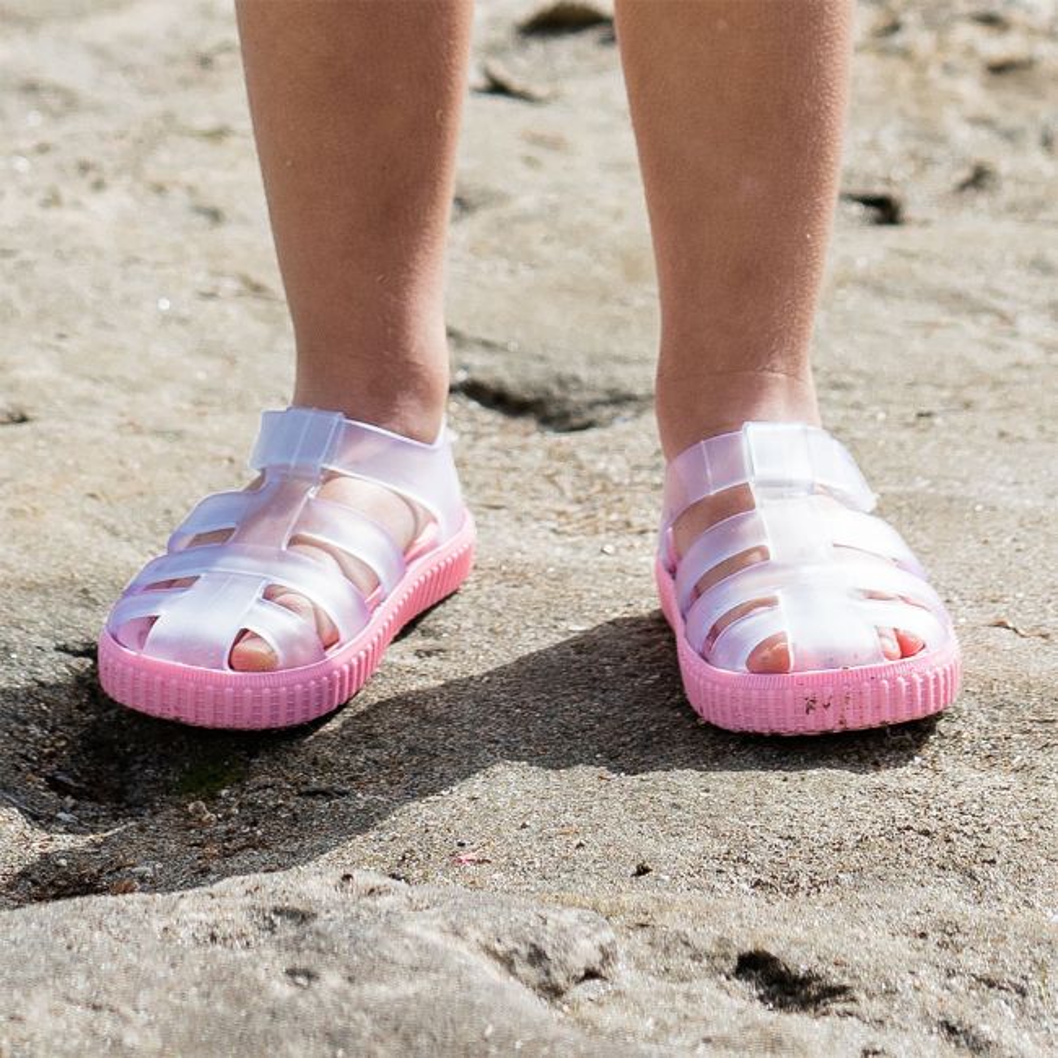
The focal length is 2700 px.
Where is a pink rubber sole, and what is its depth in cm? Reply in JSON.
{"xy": [285, 682], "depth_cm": 72.4}
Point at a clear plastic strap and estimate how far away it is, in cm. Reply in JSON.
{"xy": [804, 573], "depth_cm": 73.8}
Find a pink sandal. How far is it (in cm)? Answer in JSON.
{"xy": [256, 559], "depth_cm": 75.4}
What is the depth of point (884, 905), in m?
0.636
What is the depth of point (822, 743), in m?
0.714
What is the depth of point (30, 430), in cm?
90.2
